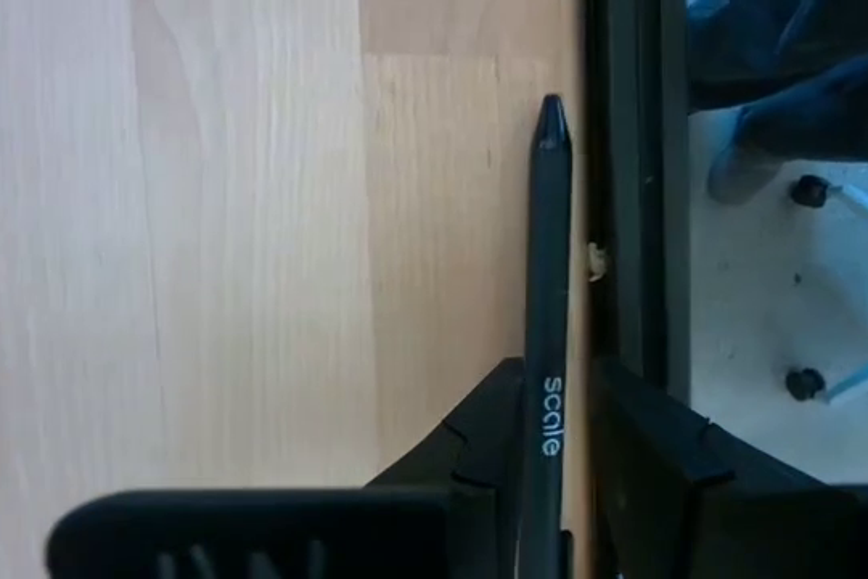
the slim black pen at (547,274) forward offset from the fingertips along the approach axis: 16 millimetres.
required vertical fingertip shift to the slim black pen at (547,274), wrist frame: Up by 19 millimetres.
